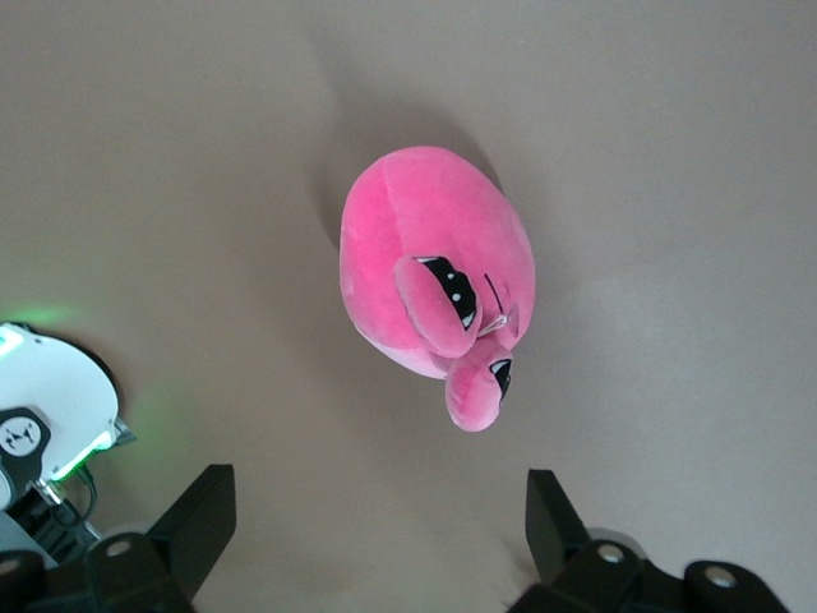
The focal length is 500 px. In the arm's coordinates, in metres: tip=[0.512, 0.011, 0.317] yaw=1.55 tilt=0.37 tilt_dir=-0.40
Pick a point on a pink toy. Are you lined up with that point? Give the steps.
Pink toy: pixel (428, 273)
Going straight down, the gripper lands at: (423, 335)
Gap right in the picture ≈ 0.000 m
Gap up in the picture ≈ 0.028 m
Picture right, in the arm's axes = (cos(yaw), sin(yaw)) = (cos(1.55), sin(1.55)) = (0.021, 1.000)
Picture up, in the arm's axes = (-sin(yaw), cos(yaw)) = (-1.000, 0.021)
Move = gap right · picture right + gap up · picture up = 0.000 · (0.021, 1.000) + 0.028 · (-1.000, 0.021) = (-0.028, 0.001) m
Target = tip + move = (0.512, 0.011) + (-0.028, 0.001) = (0.484, 0.012) m
Length of the move = √((-0.028)² + 0.001²) = 0.028 m
Lined up (within 0.02 m)? 0.028 ≥ 0.02, so no
